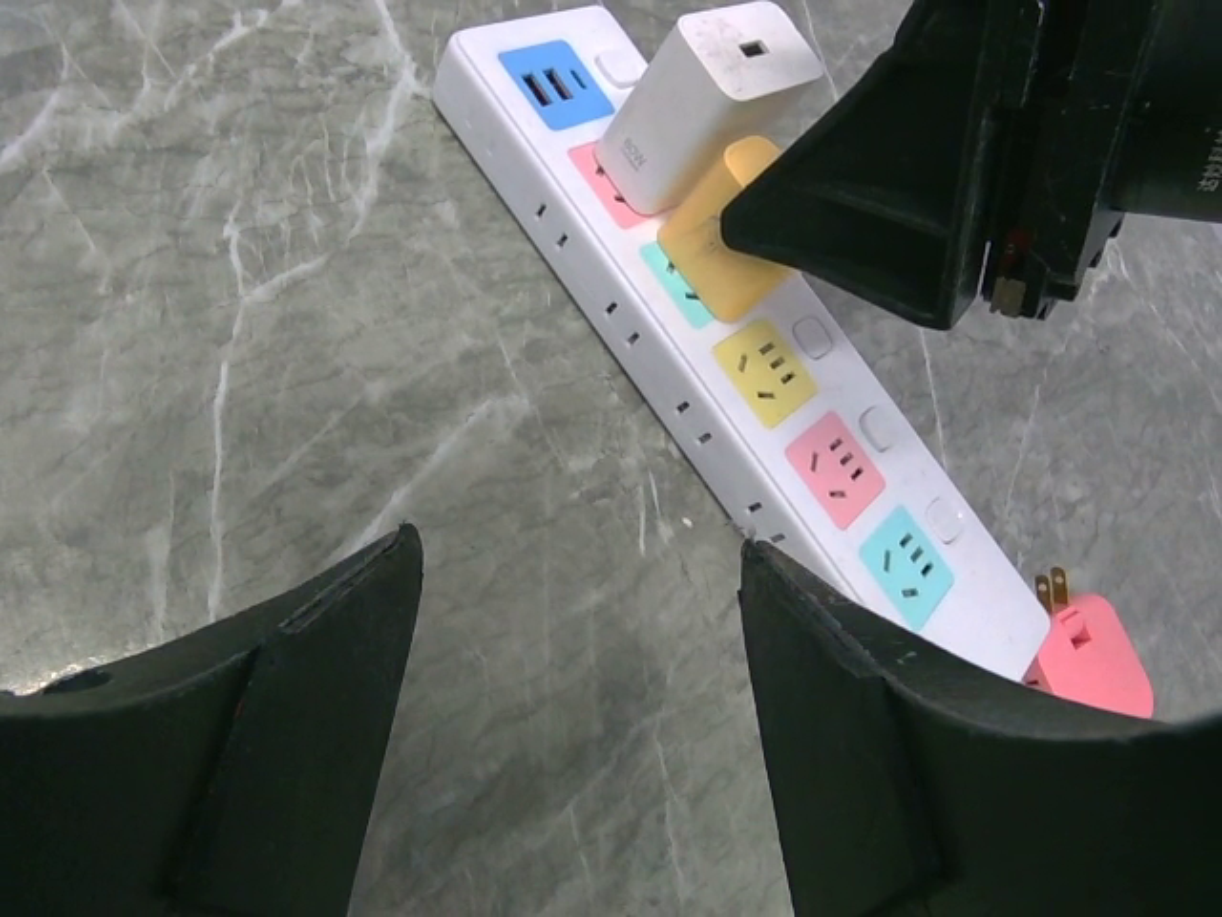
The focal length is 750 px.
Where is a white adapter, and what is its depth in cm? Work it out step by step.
Position in the image: (732, 65)
Edges: (659, 49), (732, 140)
Span in pixels = sqrt((732 - 659)^2 + (140 - 49)^2) = 117 px
Physical span ≈ 3.4 cm
Depth = focal length * physical span / span in pixels = 750 * 3.4 / 117 = 21.8 cm
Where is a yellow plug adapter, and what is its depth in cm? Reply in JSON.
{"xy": [732, 281], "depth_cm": 24.6}
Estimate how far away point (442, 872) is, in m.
0.190
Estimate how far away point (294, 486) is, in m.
0.206
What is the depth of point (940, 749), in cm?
6.1
